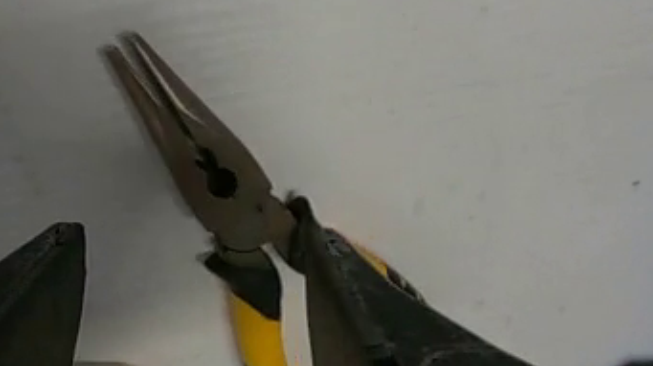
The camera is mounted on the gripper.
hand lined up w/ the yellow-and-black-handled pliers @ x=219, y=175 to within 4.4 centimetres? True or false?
True.
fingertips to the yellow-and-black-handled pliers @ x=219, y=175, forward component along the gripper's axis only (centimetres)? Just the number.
4
